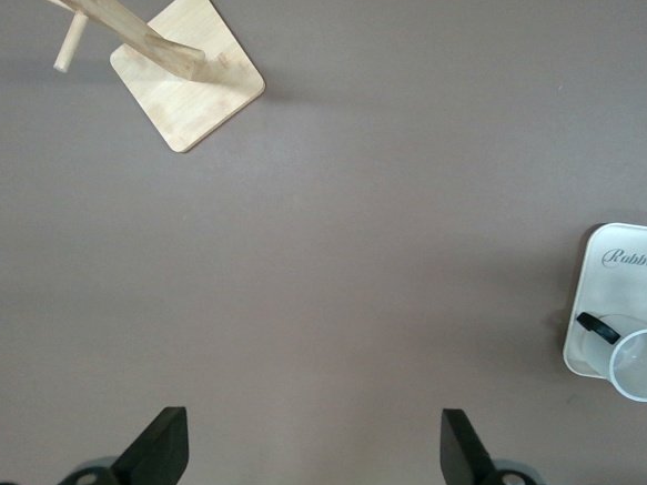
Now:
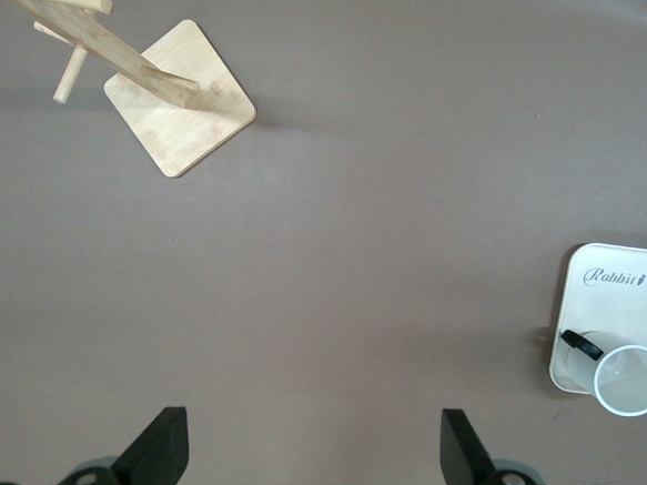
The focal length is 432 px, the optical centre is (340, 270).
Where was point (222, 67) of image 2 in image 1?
[230, 37]
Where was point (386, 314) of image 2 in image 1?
[397, 294]
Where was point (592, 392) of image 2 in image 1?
[607, 376]
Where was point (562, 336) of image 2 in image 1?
[577, 319]
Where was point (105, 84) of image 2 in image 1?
[112, 56]
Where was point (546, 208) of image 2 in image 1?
[565, 186]
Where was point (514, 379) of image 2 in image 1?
[526, 361]
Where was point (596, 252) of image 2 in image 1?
[617, 232]
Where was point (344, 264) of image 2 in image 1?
[354, 243]
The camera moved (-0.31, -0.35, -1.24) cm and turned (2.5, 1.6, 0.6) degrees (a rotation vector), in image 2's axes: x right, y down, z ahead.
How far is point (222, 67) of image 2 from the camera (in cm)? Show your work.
Match in image 1: (230, 37)
Lens distortion: small
Without the rotation = (230, 37) rotated by (-2.5, -1.6, -0.6) degrees = (217, 60)
Shift in y = 60 − 67 = -7 px, too small to triangulate
Depth ≈ 59.2 cm
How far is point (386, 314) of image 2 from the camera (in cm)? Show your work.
Match in image 1: (397, 294)
Lens distortion: small
Without the rotation = (397, 294) rotated by (-2.5, -1.6, -0.6) degrees = (385, 312)
Shift in y = 312 − 314 = -2 px, too small to triangulate
Depth ≈ 63.1 cm
